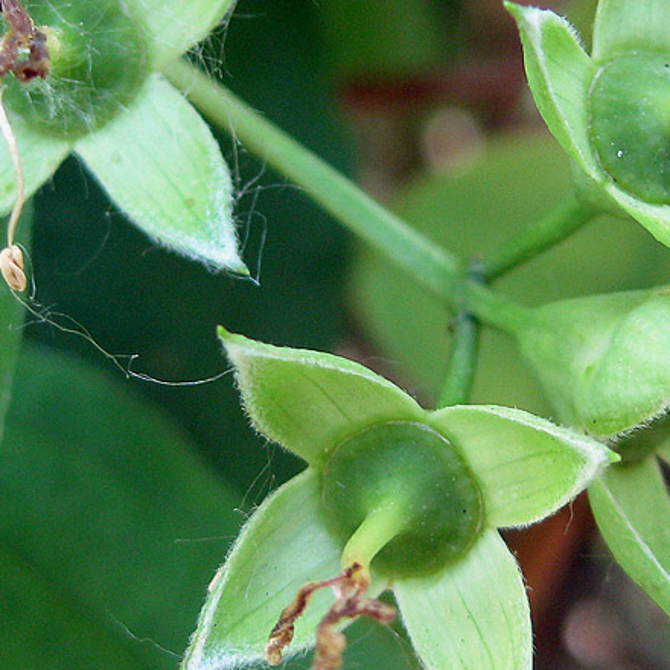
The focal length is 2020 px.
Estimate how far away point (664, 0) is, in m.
0.075
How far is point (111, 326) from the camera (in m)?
0.102
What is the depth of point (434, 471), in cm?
7.1
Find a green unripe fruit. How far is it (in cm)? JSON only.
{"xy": [81, 52], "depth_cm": 7.4}
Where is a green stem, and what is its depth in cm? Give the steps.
Location: (346, 200)
Endpoints: (169, 66), (513, 328)
Size in the image = √((513 - 169)² + (328 - 66)²) = 432 px
Physical size ≈ 1.7 cm
Depth = focal length × physical size / size in the image = 2020 × 1.7 / 432 = 7.9 cm
